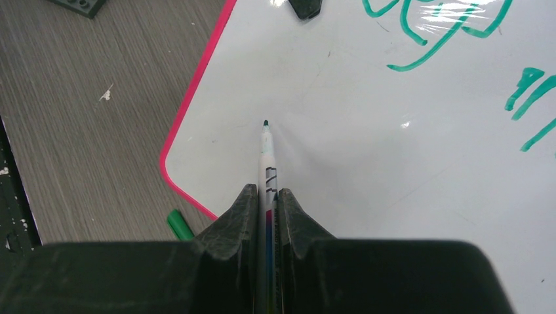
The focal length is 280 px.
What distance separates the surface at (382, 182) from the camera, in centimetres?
18.3cm.

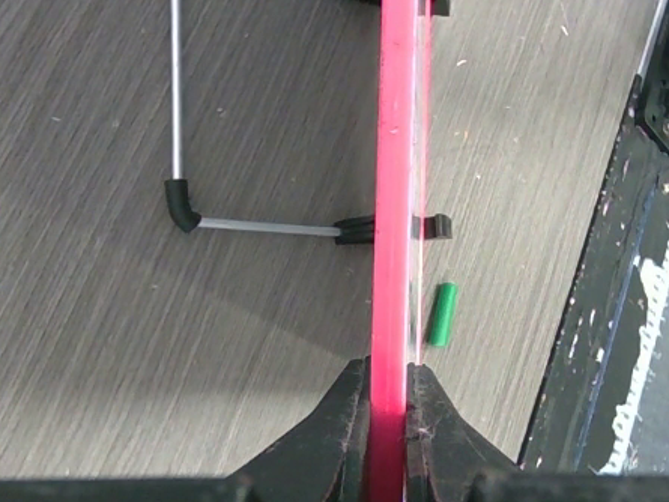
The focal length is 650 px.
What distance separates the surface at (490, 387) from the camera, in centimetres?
44.7cm.

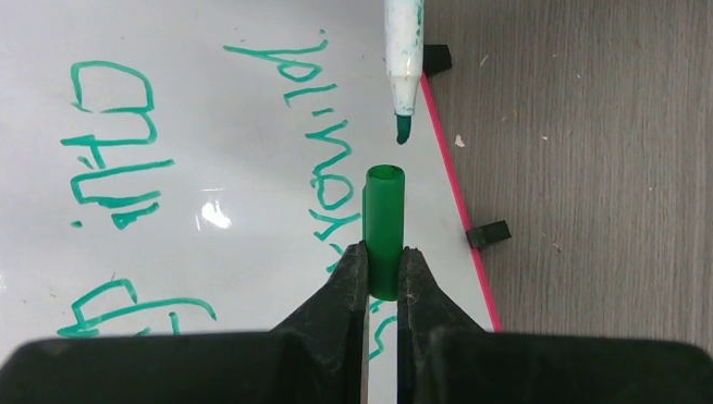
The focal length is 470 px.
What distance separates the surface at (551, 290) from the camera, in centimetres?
32.4cm.

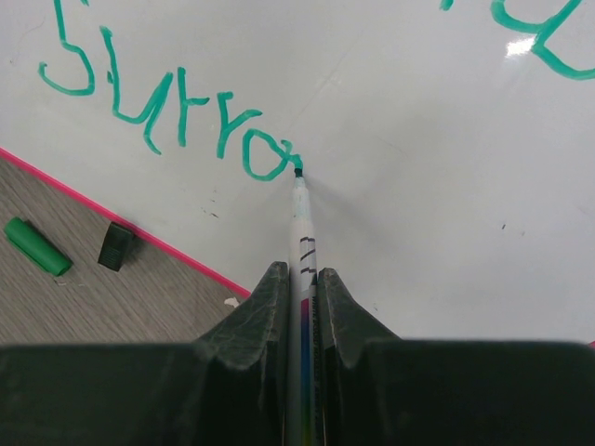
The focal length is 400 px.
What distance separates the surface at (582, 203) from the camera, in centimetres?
15.4cm.

